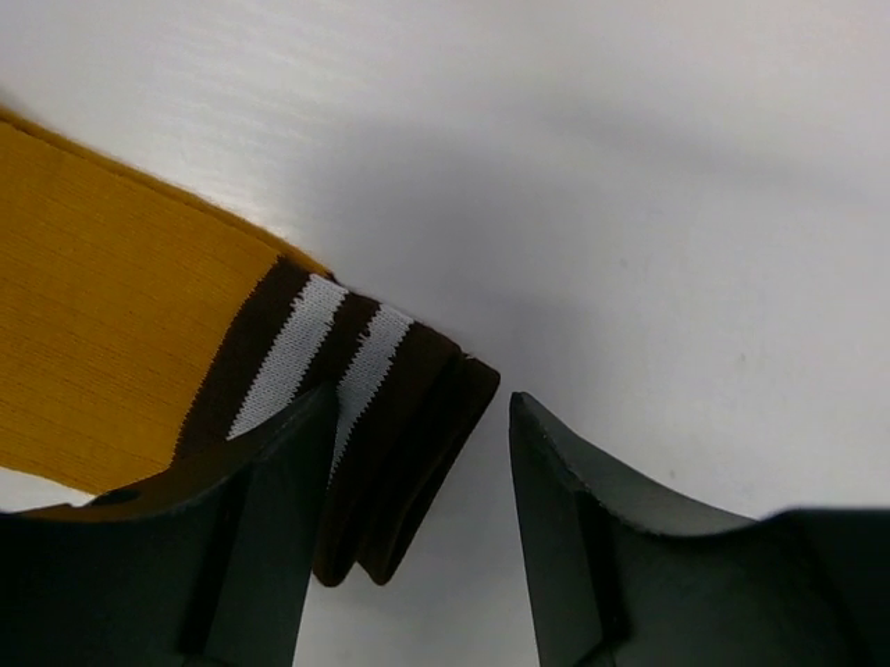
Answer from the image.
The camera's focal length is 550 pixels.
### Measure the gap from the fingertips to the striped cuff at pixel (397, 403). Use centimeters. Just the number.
0.7

